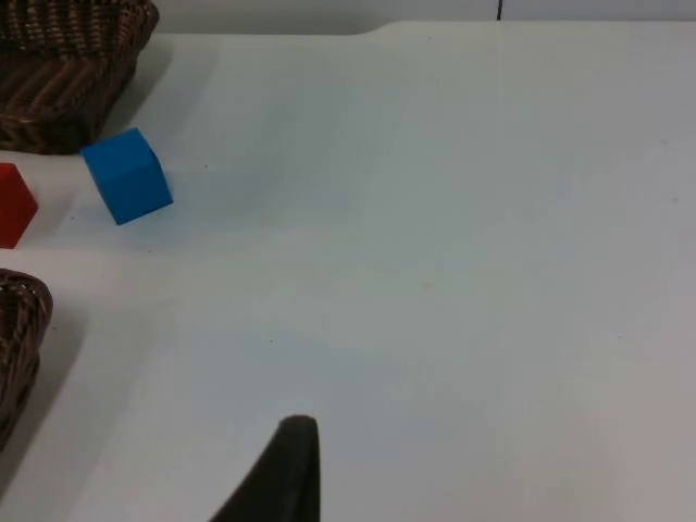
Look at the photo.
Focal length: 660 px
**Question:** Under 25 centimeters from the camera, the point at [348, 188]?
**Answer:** No.

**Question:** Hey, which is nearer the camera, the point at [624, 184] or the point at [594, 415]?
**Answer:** The point at [594, 415].

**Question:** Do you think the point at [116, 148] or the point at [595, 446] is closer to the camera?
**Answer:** The point at [595, 446].

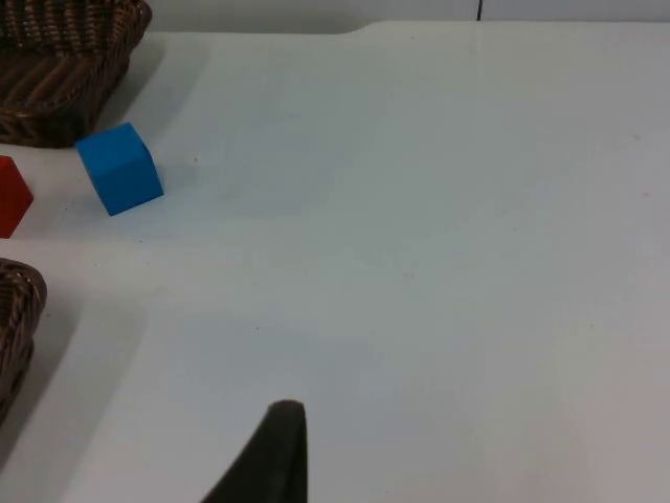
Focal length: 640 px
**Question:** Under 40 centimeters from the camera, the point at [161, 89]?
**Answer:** No.

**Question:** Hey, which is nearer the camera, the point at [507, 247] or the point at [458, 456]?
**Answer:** The point at [458, 456].

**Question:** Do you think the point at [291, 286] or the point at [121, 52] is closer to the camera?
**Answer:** The point at [291, 286].

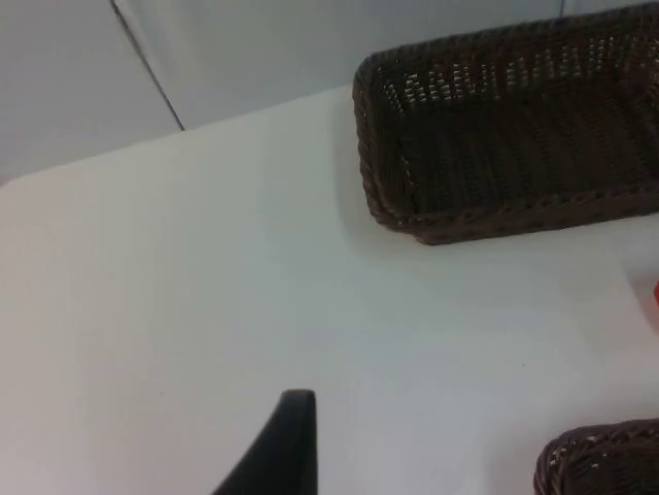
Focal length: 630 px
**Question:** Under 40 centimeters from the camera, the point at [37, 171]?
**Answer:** No.

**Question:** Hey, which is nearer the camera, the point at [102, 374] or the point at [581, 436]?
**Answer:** The point at [581, 436].

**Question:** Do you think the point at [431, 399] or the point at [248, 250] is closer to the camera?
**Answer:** The point at [431, 399].

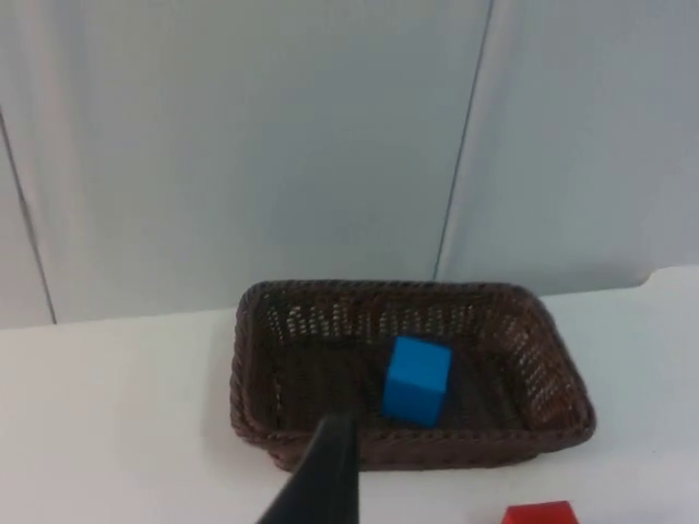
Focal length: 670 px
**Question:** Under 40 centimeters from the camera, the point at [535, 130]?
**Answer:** No.

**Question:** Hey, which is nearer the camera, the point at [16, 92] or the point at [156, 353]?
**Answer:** The point at [16, 92].

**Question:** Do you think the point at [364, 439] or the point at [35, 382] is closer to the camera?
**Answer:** The point at [364, 439].

